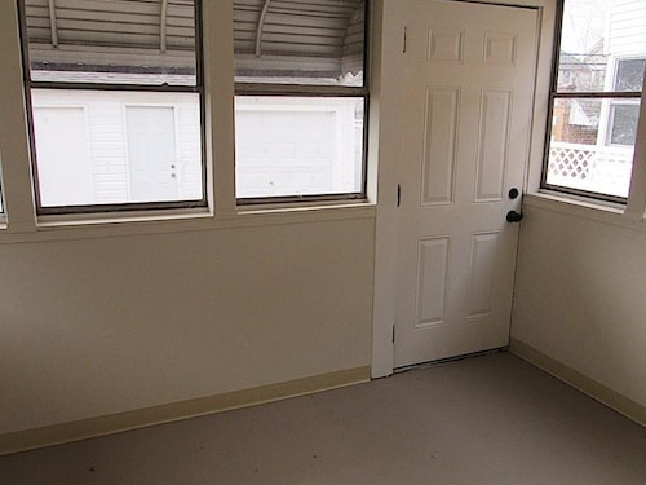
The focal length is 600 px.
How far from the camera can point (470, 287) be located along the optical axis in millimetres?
3500

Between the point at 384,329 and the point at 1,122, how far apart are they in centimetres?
206

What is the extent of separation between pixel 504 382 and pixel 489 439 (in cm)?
62

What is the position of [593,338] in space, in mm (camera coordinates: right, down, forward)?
(1427, 504, 3099)

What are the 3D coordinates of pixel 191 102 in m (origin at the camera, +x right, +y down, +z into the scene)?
(-0.59, -0.63, 2.70)

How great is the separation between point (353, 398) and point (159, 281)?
1.17 meters

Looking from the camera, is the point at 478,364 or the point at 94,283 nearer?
the point at 94,283

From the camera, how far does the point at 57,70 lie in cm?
248

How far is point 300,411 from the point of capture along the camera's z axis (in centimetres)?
299

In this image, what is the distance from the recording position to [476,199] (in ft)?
11.1

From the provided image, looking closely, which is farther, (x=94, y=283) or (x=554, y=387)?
(x=554, y=387)

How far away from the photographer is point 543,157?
3439 mm

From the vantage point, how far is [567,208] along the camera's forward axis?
318 cm

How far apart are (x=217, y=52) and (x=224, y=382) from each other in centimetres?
156

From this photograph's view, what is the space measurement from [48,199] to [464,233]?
2142mm

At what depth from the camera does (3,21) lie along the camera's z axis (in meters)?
2.29

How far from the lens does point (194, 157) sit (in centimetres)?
277

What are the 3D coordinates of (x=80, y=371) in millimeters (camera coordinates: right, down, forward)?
(-1074, 574, 2688)

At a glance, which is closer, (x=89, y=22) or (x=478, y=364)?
(x=89, y=22)

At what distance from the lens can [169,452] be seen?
2659 millimetres

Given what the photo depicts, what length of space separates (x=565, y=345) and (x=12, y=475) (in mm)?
2764
